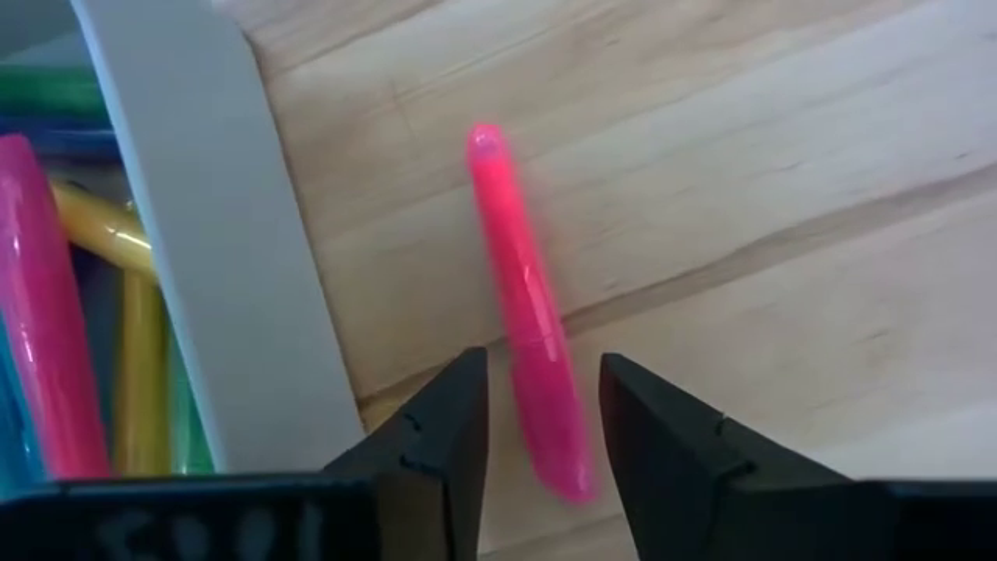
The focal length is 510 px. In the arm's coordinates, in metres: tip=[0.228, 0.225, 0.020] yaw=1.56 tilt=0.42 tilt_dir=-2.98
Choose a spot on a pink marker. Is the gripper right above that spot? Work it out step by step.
Pink marker: pixel (527, 304)
Going straight down, the gripper lands at: (549, 371)
Error right in the image ≈ -0.005 m
Error up in the image ≈ 0.015 m
Image right, in the arm's axes = (cos(yaw), sin(yaw)) = (cos(1.56), sin(1.56)) = (0.011, 1.000)
Image up, in the arm's axes = (-sin(yaw), cos(yaw)) = (-1.000, 0.011)
Move = error right · image right + error up · image up = -0.005 · (0.011, 1.000) + 0.015 · (-1.000, 0.011) = (-0.015, -0.005) m
New position = tip + move = (0.228, 0.225) + (-0.015, -0.005) = (0.213, 0.220) m
Length of the move = √((-0.015)² + (-0.005)²) = 0.016 m
Lined up (within 0.02 m)? 0.016 < 0.02, so yes
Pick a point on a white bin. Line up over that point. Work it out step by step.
White bin: pixel (218, 234)
Going straight down, the gripper lands at: (549, 371)
Error right in the image ≈ -0.060 m
Error up in the image ≈ 0.028 m
Image right, in the arm's axes = (cos(yaw), sin(yaw)) = (cos(1.56), sin(1.56)) = (0.011, 1.000)
Image up, in the arm's axes = (-sin(yaw), cos(yaw)) = (-1.000, 0.011)
Move = error right · image right + error up · image up = -0.060 · (0.011, 1.000) + 0.028 · (-1.000, 0.011) = (-0.029, -0.060) m
New position = tip + move = (0.228, 0.225) + (-0.029, -0.060) = (0.199, 0.165) m
Length of the move = √((-0.029)² + (-0.060)²) = 0.067 m
Lined up before moving (within 0.02 m)? 0.067 ≥ 0.02, so no
